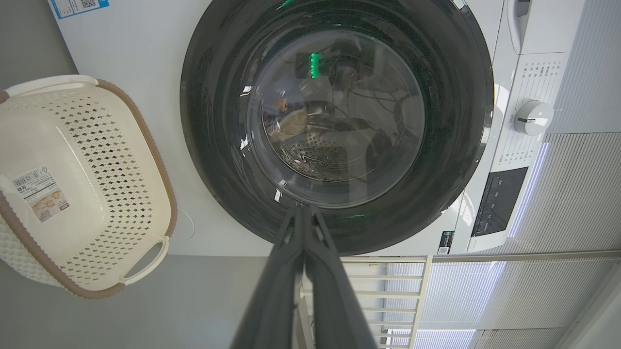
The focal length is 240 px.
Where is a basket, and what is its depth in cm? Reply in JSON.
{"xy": [89, 207], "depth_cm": 39.9}
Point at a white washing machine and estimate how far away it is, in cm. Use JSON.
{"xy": [264, 81], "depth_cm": 36.4}
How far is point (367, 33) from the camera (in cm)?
31.0
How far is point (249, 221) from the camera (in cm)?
41.0
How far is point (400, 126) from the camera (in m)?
0.364
